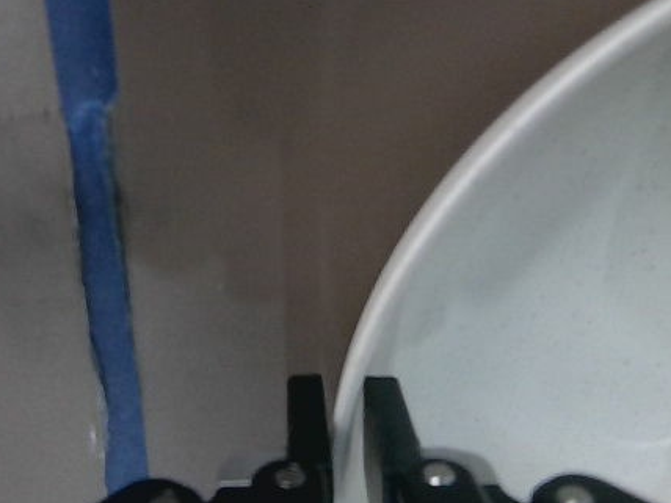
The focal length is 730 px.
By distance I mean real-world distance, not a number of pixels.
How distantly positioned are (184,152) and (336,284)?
0.146ft

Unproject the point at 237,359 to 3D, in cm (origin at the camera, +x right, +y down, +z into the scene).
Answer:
(-2.2, 2.4, 16.2)

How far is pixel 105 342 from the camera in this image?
5.96 inches

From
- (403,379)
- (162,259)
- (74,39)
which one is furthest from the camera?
(403,379)

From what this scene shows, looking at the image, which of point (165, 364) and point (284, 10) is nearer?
point (284, 10)

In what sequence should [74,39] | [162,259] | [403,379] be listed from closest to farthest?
[74,39], [162,259], [403,379]

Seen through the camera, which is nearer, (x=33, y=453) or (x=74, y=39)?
(x=74, y=39)

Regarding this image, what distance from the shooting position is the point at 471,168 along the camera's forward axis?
0.492ft

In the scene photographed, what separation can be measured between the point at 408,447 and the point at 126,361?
6.5 cm

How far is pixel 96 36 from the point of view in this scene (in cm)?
12.1

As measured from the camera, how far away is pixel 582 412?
192 millimetres

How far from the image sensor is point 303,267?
0.15 meters

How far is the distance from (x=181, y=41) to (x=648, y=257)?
0.376ft

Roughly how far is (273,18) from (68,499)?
0.397ft

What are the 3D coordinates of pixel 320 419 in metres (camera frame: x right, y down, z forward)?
(-0.003, 0.031, 0.134)

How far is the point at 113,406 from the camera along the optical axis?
6.31 inches

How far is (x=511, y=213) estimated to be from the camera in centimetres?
15.8

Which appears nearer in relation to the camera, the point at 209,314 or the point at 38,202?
the point at 38,202

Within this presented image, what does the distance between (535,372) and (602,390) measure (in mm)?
21

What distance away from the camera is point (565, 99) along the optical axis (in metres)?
0.15

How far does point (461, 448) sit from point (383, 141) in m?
0.09

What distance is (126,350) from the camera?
153 millimetres

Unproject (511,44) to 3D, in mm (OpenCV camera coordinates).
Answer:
(33, -39, 140)
